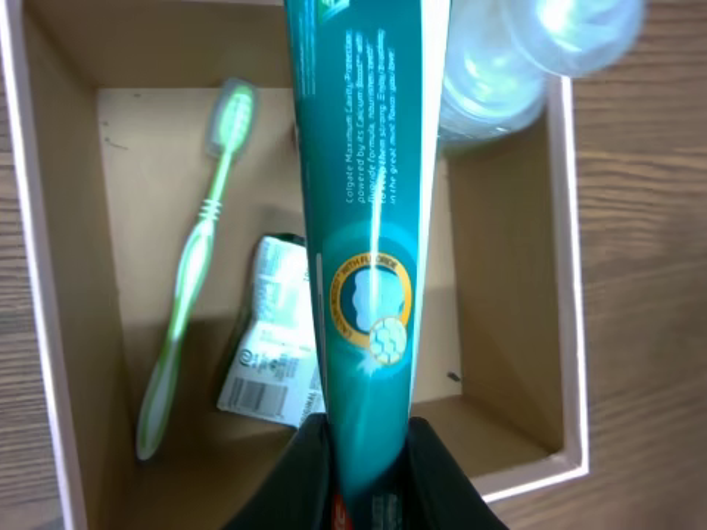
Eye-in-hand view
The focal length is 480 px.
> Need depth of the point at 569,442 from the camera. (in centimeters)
19.2 cm
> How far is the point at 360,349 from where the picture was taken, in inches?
2.7 in
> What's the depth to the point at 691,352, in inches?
13.2 in
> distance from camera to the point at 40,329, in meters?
0.136 m
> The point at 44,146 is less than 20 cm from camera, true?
yes
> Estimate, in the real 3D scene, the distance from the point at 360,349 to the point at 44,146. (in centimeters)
13.0 cm
